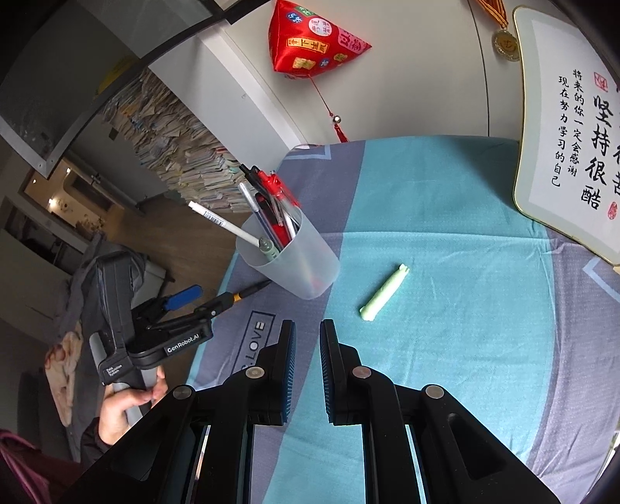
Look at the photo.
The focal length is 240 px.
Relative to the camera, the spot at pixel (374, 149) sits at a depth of 33.7 cm.
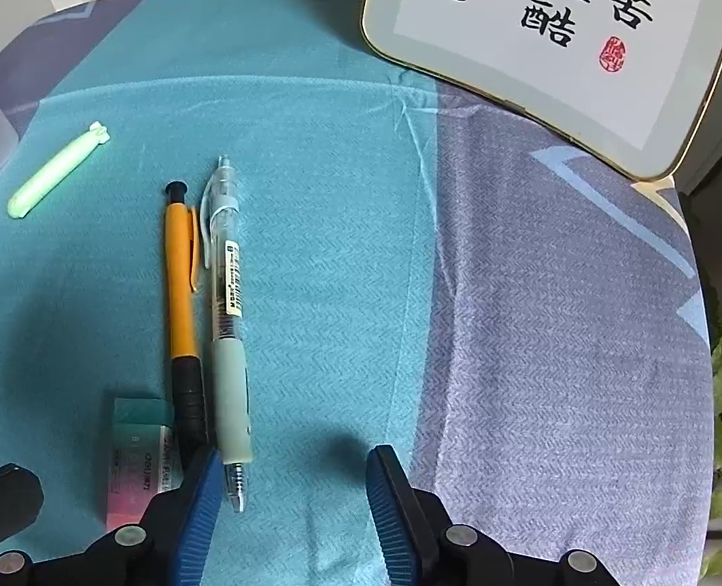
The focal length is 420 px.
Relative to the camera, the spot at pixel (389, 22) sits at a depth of 20.6 cm.
